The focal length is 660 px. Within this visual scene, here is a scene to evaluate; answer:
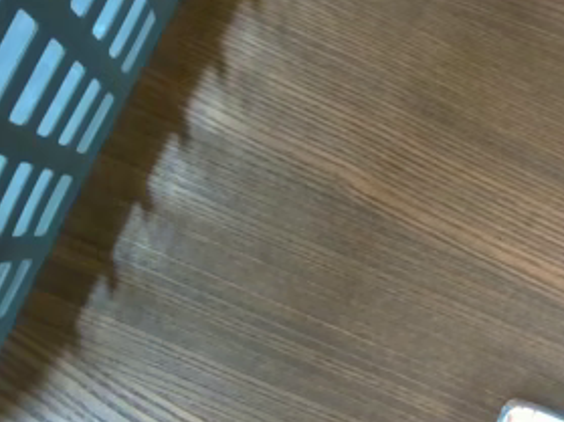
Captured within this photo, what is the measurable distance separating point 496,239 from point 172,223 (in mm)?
149

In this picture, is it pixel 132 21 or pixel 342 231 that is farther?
pixel 342 231

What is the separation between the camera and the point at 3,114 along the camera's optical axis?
0.665ft

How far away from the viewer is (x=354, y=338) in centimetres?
29.6

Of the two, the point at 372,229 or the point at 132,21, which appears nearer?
the point at 132,21

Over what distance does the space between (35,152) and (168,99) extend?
3.53 inches

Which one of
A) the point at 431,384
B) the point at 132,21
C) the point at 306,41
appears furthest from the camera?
the point at 306,41

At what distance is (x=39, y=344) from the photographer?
0.309 metres

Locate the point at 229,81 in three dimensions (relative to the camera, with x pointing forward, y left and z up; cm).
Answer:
(31.4, 2.4, 6.1)

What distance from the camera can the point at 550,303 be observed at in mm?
290

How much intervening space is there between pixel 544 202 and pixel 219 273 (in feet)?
0.501

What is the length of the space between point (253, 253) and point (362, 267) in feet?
0.166

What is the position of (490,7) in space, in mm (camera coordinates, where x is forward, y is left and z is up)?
(307, -98, 95)

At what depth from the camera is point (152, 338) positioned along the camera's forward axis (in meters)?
0.305

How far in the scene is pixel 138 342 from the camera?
305 mm

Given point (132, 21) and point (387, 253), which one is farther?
point (387, 253)

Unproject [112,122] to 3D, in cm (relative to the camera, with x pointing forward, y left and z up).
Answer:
(30.2, 7.6, 4.0)

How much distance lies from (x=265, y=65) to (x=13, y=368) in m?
0.185

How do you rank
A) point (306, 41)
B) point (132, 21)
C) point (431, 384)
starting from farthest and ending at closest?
point (306, 41), point (431, 384), point (132, 21)

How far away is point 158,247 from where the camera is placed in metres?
0.309

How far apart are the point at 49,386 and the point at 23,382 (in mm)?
13

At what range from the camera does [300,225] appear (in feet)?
0.997

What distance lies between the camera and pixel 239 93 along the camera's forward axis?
0.313m
